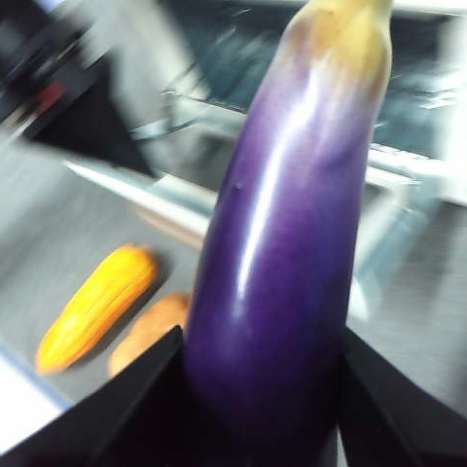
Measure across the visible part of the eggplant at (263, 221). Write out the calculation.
Actual size ≈ 3.2 cm
Edges: (214, 213), (356, 236)
Size in the image = √((356 − 214)² + (236 − 213)²) = 144 px
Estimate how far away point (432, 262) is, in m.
0.370
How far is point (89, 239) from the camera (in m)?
0.479
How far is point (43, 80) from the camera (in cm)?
26.6
